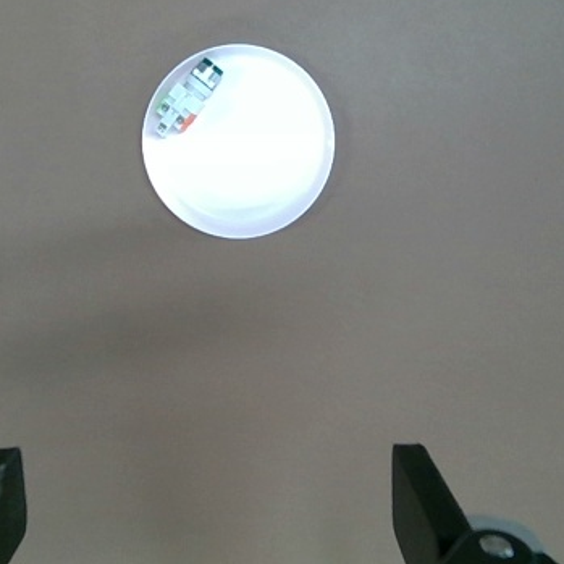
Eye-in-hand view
* **the white plate @ x=239, y=175 breadth:** 18 cm
